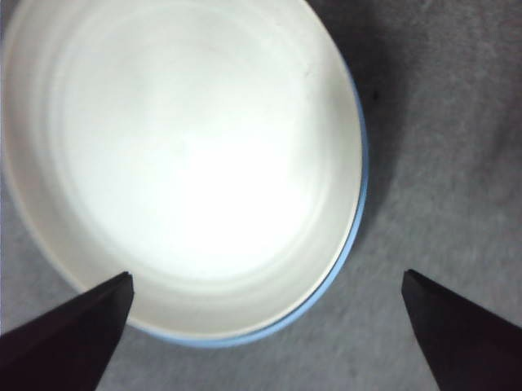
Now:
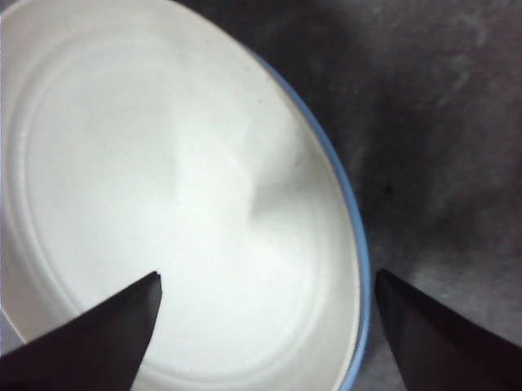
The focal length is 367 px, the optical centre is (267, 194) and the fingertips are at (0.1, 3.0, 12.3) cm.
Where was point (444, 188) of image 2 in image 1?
[416, 88]
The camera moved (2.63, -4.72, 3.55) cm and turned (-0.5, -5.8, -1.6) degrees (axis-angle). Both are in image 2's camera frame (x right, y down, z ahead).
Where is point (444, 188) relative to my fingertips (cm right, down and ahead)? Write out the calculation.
Match in image 1: (416, 88)
Lens distortion: small
Without the rotation = (416, 88) rotated by (0.5, 5.8, 1.6) degrees = (465, 84)
Shift in y = 84 − 188 = -104 px
Pixels from centre = 84 − 194 = -110 px
Depth = (focal length × move down − pixels from centre × move ahead) ÷ shift = (367 × (-4.72) − (-110) × 3.55) ÷ (-104) = (-1732.24 − (-390.5)) ÷ (-104) = -1341.74 ÷ (-104) = 12.9 cm
Right of the camera = (x − centre x) × depth ÷ focal length = (444 − 267) × 12.9 ÷ 367 = 6.2 cm
Down from the camera = (y − centre y) × depth ÷ focal length = (188 − 194) × 12.9 ÷ 367 = -0.2 cm
Offset = (right, down, depth) − fingertips = (6.2, -0.2, 12.9) − (0.1, 3.0, 12.3) = (6.1, -3.2, 0.6) cm
Between the fingers? no
